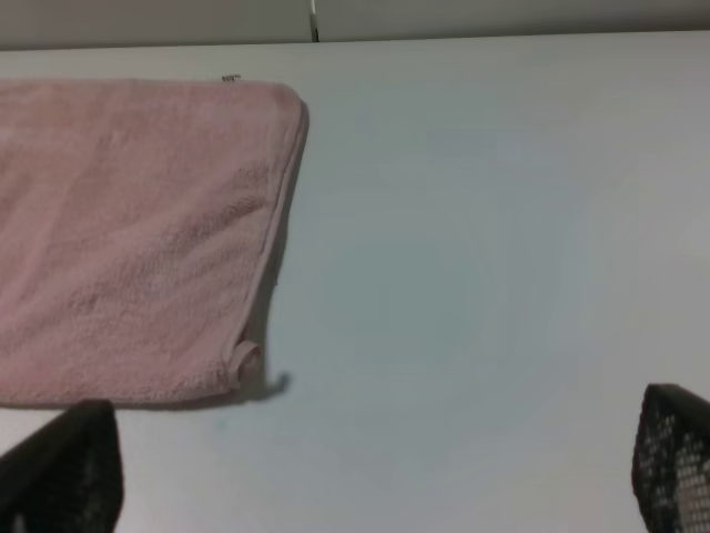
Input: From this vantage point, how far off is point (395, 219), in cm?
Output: About 52.0 cm
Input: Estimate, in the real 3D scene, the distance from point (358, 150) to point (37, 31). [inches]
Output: About 14.8 in
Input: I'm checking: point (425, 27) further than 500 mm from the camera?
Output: Yes
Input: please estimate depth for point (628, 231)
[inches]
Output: About 19.9 in
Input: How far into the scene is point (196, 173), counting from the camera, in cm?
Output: About 55.5 cm
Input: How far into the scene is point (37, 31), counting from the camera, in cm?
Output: About 69.5 cm
